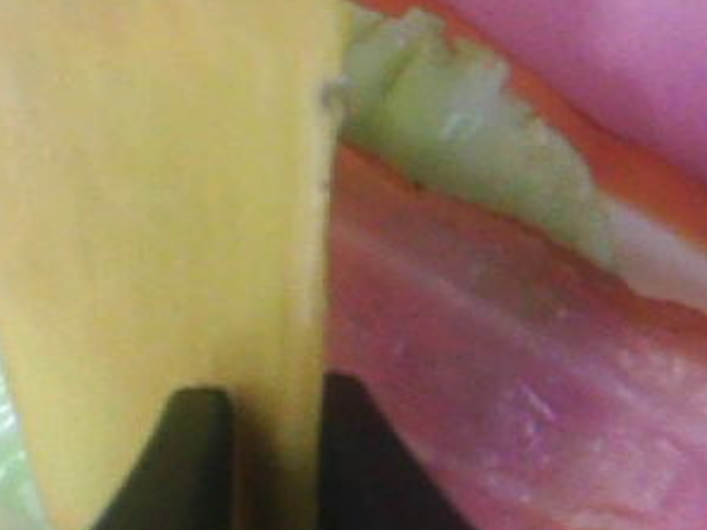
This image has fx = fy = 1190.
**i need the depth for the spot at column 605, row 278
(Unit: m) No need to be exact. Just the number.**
0.14

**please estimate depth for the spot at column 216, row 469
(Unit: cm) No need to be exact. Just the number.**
10

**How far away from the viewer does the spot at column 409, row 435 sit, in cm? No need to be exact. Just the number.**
15

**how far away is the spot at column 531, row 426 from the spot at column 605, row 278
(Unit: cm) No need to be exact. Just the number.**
2

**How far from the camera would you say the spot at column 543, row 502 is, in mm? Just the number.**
151

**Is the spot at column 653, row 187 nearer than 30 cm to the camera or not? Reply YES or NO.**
YES

